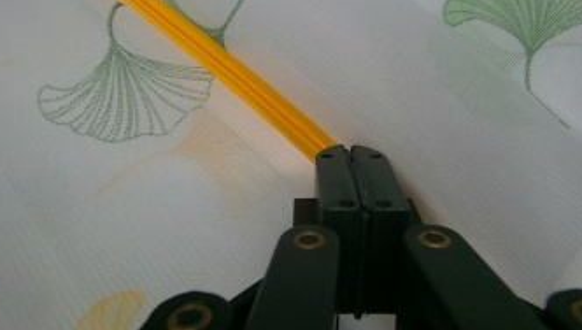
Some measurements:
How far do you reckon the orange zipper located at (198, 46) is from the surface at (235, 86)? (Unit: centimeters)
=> Just about 3.6 centimeters.
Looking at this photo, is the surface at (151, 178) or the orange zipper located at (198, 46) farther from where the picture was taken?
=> That would be the orange zipper located at (198, 46).
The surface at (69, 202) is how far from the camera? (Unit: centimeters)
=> The depth is 11.3 centimeters.
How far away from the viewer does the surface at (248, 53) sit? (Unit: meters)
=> The camera is 0.146 meters from the surface at (248, 53).
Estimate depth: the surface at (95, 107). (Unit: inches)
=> 5.7 inches from the camera.
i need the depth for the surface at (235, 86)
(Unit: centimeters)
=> I'd say 12.6 centimeters.
